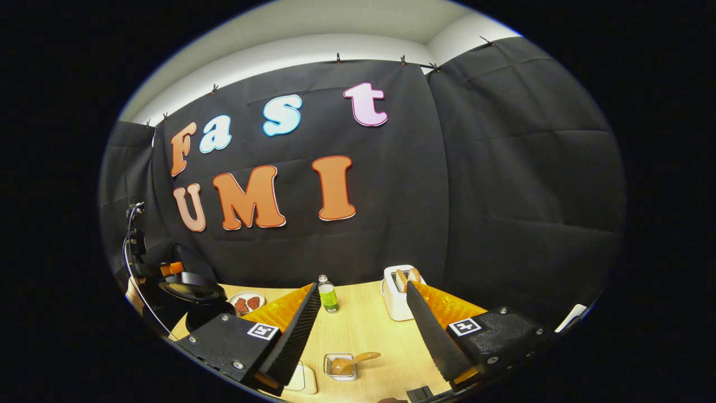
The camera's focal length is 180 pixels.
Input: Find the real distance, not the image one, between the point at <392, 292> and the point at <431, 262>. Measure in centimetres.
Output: 50.8 centimetres
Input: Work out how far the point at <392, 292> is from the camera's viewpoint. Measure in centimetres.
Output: 49.6 centimetres
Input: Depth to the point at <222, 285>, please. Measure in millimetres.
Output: 780 millimetres
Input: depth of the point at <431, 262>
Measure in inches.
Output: 35.5 inches
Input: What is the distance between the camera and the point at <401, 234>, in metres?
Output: 0.848 metres
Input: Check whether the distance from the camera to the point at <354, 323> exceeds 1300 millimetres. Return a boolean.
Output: false
